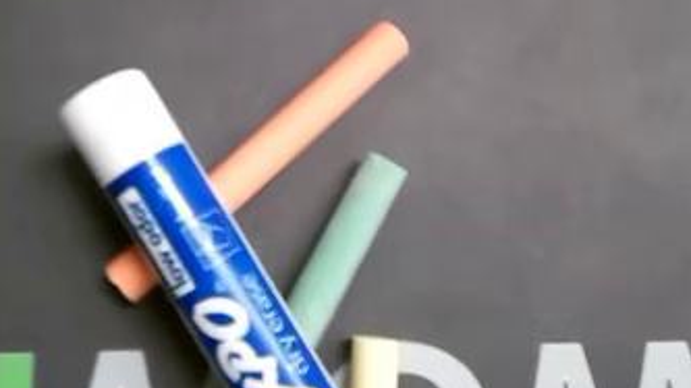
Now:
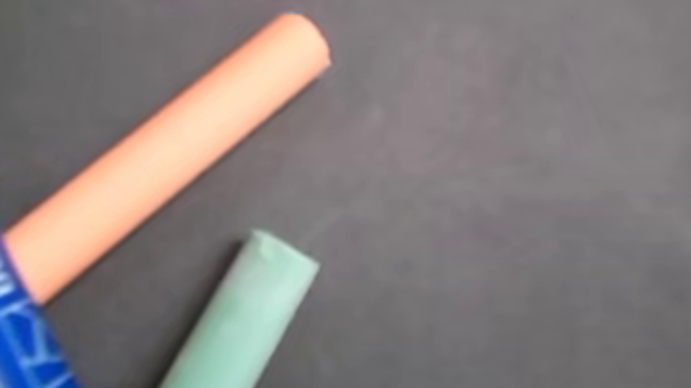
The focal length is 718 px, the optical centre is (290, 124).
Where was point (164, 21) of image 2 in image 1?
[305, 29]
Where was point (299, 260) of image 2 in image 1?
[396, 168]
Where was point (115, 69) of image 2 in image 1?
[277, 60]
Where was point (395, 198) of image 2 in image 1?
[451, 132]
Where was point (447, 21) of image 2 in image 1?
[482, 19]
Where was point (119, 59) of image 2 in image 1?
[279, 54]
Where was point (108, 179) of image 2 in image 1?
[284, 125]
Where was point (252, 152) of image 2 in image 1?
[362, 107]
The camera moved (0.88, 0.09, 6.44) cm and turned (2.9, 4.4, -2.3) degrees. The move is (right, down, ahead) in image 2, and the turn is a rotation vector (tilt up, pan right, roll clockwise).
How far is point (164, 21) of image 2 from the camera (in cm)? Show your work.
In image 1: (305, 29)
Lens distortion: small
Without the rotation = (305, 29) rotated by (-2.9, -4.4, 2.3) degrees = (253, 65)
Disparity in x = 253 - 164 = 89 px
Pixels from centre = 253 - 290 = -37 px
Depth = (focal length * move right - pixels from centre * move ahead) / disparity = (718 * 0.88 - (-37) * 6.44) / 89 = (631.84 - (-238.28)) / 89 = 870.12 / 89 = 9.8 cm
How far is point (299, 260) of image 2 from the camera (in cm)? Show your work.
In image 1: (396, 168)
Lens distortion: small
Without the rotation = (396, 168) rotated by (-2.9, -4.4, 2.3) degrees = (338, 207)
Disparity in y = 207 - 260 = -53 px
Pixels from centre = 207 - 124 = 83 px
Depth = (focal length * move down - pixels from centre * move ahead) / disparity = (718 * 0.09 - 83 * 6.44) / (-53) = (64.62 - 534.52) / (-53) = -469.9 / (-53) = 8.9 cm
